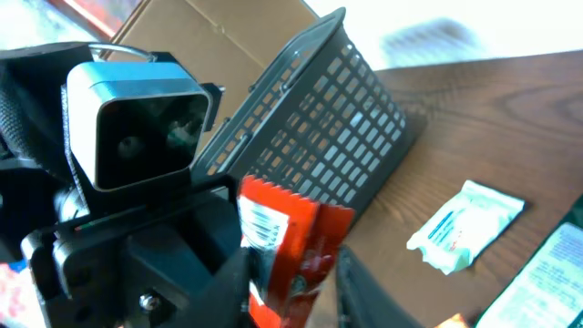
The lateral shift required before the jaws line up with the red packet located at (294, 228) is 0.2 centimetres to the right.
The lateral shift required before the jaws line up with the barcode is 0.7 centimetres to the left.
The lateral shift required before the jaws line up with the narrow packet located at (472, 218) is 22.8 centimetres to the right.
The distance between the lens and the narrow packet located at (472, 218) is 36.7 centimetres.
In the camera picture, the jaws need to travel toward the red packet located at (294, 228) by going up.
